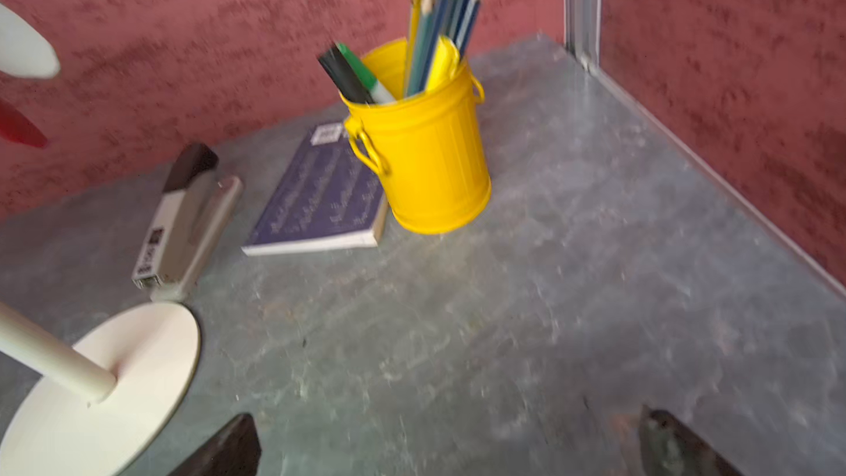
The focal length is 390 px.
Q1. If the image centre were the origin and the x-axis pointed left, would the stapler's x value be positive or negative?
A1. positive

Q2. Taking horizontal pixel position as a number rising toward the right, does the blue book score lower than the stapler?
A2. no

